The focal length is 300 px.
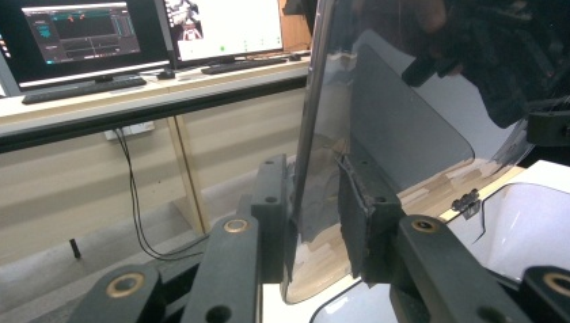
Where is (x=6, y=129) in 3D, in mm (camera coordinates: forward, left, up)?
(690, 656, 75)

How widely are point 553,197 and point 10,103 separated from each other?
5.002ft

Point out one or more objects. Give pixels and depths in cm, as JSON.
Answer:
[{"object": "lid", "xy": [405, 121], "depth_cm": 14.6}, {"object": "small hinge", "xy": [466, 201], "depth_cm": 21.7}]

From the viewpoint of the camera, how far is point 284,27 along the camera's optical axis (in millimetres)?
1694

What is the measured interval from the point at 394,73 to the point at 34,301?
5.347ft

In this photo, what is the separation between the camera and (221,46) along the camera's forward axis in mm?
1522

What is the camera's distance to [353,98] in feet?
0.33

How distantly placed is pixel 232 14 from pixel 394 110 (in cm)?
157.1

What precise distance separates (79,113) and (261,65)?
880 mm

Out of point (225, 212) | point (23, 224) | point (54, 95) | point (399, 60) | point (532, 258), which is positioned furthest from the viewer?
point (225, 212)

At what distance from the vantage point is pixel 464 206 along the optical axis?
21.6 cm

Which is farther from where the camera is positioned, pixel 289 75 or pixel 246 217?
pixel 289 75

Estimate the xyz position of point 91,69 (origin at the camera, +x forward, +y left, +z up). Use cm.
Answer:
(129.1, 85.3, 40.4)

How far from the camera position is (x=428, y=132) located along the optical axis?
16.7 cm

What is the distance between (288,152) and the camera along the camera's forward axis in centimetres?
162.5

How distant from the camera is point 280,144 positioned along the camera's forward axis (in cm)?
157.5

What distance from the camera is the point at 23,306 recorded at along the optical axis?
3.872 feet

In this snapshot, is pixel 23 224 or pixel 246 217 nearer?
pixel 246 217
